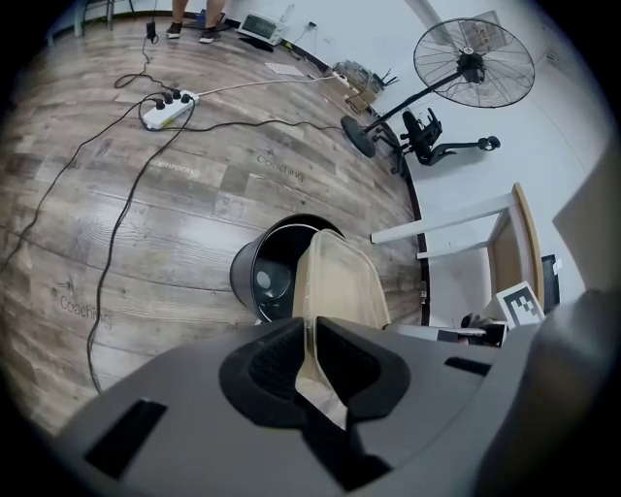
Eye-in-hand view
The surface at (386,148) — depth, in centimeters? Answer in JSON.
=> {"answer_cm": 150.8}
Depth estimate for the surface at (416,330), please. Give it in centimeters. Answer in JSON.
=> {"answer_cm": 12.6}
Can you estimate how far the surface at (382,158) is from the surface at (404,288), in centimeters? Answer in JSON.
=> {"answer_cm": 128.3}
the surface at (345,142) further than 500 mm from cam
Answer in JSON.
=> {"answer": true}
